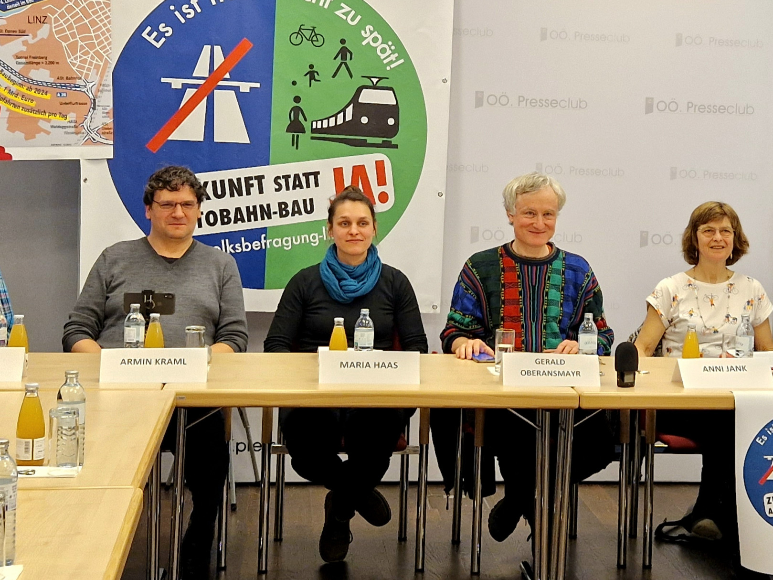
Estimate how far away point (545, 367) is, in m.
3.141
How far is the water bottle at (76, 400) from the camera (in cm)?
222.3
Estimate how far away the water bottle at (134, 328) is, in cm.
322.3
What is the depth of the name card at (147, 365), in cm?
301.2
